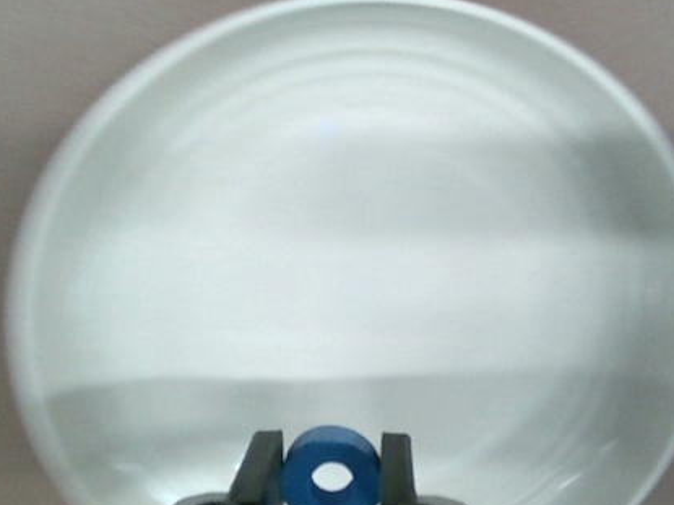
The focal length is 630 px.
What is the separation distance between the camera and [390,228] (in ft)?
0.62

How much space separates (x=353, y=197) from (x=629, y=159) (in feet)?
0.26

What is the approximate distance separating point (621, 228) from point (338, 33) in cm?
9.9

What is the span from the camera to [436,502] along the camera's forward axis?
133 mm

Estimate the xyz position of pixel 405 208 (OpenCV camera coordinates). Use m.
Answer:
(0.021, -0.013, 0.187)

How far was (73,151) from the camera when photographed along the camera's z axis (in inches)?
6.44

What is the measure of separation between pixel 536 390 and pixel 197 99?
13.8cm

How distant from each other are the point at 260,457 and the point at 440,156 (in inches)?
3.77

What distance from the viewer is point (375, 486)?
0.483 feet

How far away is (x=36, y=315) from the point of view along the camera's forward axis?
0.584 ft

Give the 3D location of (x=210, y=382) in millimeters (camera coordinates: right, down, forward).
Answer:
(-40, 41, 202)

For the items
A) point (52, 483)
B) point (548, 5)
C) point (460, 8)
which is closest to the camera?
point (460, 8)

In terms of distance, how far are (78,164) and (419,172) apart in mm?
93

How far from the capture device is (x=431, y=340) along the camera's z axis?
0.653 ft

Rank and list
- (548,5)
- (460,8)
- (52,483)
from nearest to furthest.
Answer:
1. (460,8)
2. (548,5)
3. (52,483)

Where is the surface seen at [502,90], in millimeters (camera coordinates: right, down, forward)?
(46, -45, 170)

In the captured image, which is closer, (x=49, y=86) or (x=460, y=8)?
(x=460, y=8)

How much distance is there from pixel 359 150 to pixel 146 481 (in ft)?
0.41

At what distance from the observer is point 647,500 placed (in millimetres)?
223

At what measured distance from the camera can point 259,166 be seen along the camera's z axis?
182 millimetres

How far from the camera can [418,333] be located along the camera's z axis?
0.651ft

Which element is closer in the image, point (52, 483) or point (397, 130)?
point (397, 130)

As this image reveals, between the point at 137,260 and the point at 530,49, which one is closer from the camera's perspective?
the point at 530,49
